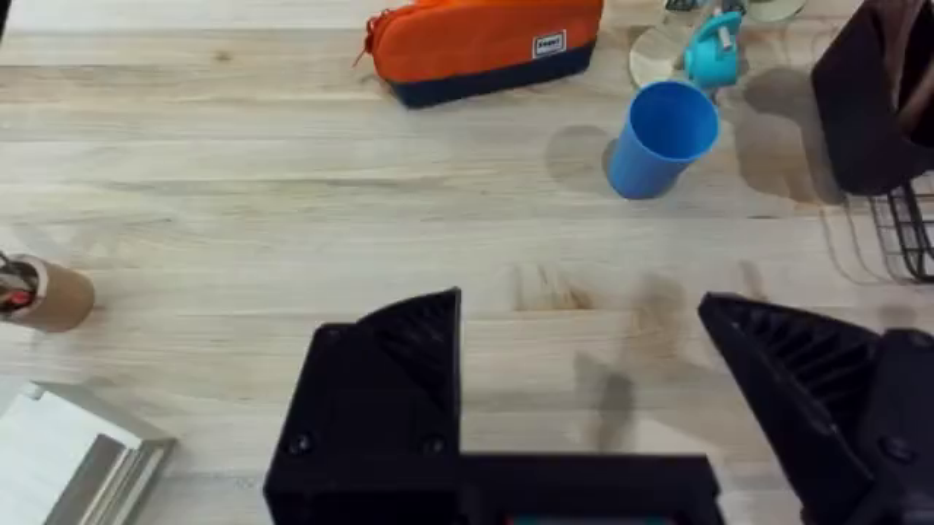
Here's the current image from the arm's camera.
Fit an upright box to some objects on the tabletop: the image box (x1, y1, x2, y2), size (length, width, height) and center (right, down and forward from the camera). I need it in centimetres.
brown pen holder: [6, 255, 95, 332]; [5.8, 4.5, 4.9]; [-37.2, 3.2, 47.8] cm
blue plastic cup: [609, 82, 719, 200]; [7.8, 7.4, 10.4]; [17.3, -10.2, 49.3] cm

